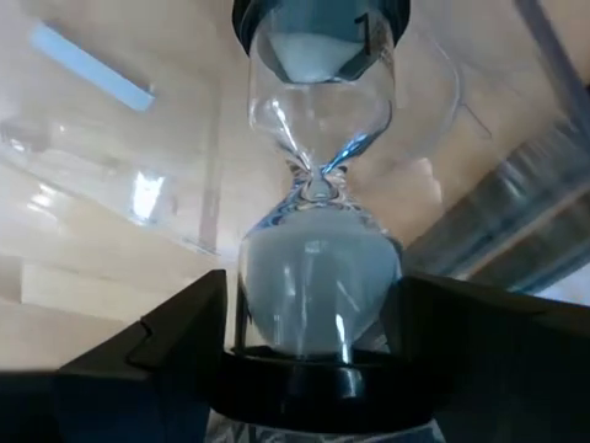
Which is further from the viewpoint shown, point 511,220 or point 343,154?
point 511,220

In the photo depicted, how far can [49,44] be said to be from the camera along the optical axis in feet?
0.419

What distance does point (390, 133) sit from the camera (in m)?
0.164

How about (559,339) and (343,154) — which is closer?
(559,339)

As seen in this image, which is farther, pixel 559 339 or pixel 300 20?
pixel 300 20

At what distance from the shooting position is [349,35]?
95mm

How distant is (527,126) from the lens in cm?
16.5

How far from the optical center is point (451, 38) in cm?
13.7

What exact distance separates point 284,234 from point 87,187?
0.128m

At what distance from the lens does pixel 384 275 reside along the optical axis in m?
0.087

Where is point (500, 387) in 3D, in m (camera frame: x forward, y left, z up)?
(0.066, -0.033, -0.027)

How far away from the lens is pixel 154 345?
0.064m

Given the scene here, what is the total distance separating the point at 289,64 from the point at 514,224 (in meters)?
0.161

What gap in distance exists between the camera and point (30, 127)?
0.491ft

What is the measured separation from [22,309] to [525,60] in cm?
29.5

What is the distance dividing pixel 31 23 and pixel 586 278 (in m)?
0.300

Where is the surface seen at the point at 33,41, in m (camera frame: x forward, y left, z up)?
(0.127, 0.086, 0.060)
